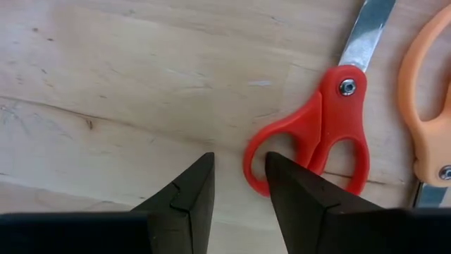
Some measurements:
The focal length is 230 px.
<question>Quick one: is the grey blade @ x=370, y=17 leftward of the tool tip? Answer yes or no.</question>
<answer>No</answer>
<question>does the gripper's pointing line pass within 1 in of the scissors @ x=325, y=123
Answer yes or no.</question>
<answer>No</answer>
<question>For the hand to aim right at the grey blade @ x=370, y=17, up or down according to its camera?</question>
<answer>up</answer>
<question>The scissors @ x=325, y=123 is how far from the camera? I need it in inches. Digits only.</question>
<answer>4.0</answer>
